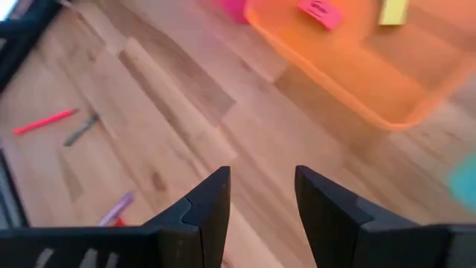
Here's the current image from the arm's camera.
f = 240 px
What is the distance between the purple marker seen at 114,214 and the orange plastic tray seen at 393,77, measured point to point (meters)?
roughly 0.391 m
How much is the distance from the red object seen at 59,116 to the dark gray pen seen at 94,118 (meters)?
roughly 0.092 m
